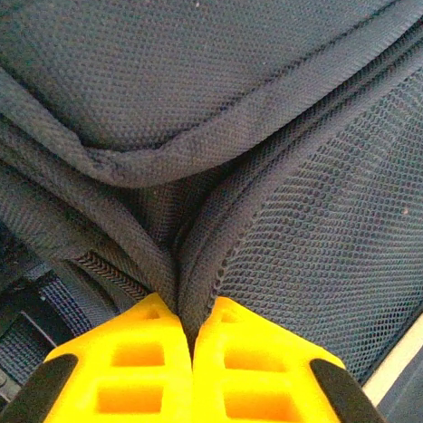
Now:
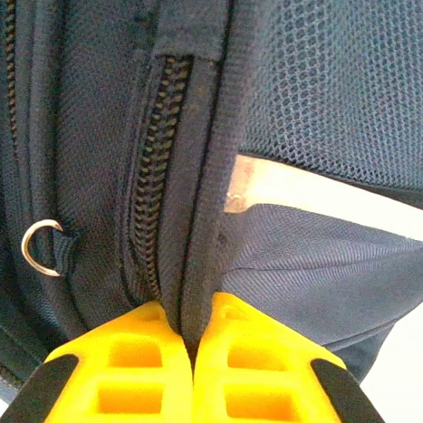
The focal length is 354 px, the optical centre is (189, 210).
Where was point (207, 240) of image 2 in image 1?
moved
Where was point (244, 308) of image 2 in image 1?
moved
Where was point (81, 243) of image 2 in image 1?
moved
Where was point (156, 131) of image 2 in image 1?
moved
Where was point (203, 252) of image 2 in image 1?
moved
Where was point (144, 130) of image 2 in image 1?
moved
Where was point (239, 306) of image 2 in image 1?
moved
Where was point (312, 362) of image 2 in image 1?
on the gripper
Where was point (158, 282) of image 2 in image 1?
moved
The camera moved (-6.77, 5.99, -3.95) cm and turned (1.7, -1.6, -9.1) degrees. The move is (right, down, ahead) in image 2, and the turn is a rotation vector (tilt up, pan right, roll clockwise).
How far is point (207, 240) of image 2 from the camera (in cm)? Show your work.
Same point in image 1: it moved, so can't triangulate
Depth ≈ 6.9 cm
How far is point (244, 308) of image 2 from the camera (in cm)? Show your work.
Same point in image 1: it moved, so can't triangulate
Depth ≈ 8.4 cm
